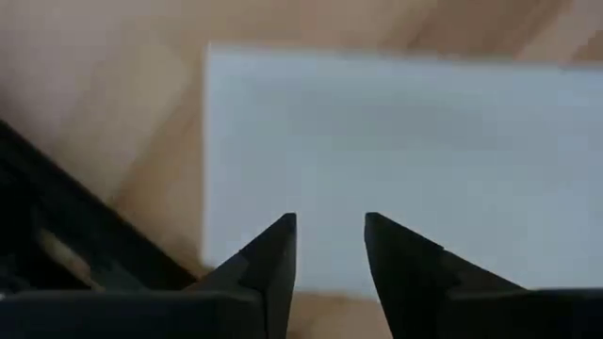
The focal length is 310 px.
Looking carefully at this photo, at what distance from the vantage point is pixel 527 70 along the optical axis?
140mm

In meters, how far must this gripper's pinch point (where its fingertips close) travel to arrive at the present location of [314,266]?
0.073

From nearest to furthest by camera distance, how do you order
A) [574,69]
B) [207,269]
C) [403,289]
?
[403,289], [574,69], [207,269]

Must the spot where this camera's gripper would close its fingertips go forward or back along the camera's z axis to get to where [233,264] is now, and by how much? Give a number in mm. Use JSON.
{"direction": "back", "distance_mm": 43}

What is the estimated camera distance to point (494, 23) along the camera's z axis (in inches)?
5.36

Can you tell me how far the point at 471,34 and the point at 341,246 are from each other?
0.122 m

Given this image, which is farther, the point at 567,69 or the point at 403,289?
the point at 567,69

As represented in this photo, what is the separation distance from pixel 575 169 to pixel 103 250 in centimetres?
24.5

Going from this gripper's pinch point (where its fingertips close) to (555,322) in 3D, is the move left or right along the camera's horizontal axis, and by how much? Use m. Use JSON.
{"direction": "right", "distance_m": 0.019}

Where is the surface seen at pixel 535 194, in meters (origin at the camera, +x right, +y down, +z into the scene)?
(0.119, 0.011, 0.155)

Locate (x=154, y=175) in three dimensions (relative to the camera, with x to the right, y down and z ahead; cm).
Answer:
(-8.1, 0.2, 16.6)

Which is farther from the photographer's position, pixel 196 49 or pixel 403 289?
pixel 196 49

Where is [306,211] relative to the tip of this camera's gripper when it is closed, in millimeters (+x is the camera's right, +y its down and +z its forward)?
(-9, 2, 56)

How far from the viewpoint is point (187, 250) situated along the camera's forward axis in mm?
176

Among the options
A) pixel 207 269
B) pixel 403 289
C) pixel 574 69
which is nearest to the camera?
pixel 403 289

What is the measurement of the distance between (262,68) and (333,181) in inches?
2.62

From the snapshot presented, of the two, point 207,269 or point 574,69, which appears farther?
point 207,269

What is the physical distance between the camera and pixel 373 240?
94 mm

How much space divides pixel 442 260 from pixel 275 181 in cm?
10.6

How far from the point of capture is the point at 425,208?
16.1cm

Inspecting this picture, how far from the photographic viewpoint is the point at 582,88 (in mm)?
140

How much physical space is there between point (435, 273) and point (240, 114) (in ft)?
0.390

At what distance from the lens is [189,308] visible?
0.112ft

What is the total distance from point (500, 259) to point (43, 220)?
0.248 meters

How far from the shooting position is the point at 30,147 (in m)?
0.162

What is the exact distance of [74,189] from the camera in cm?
16.2

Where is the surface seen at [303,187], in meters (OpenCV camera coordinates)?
(0.000, 0.008, 0.162)
